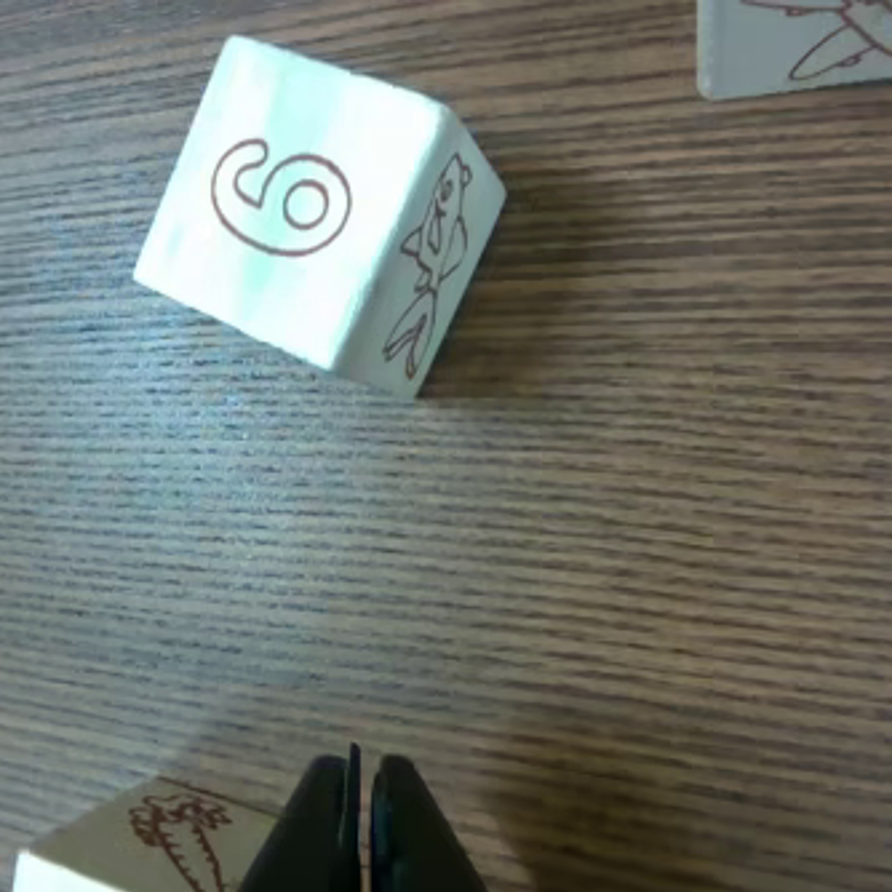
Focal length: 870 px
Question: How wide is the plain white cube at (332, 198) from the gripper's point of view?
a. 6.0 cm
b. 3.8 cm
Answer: b

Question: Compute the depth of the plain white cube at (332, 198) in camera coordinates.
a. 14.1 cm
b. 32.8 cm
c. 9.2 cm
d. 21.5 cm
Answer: c

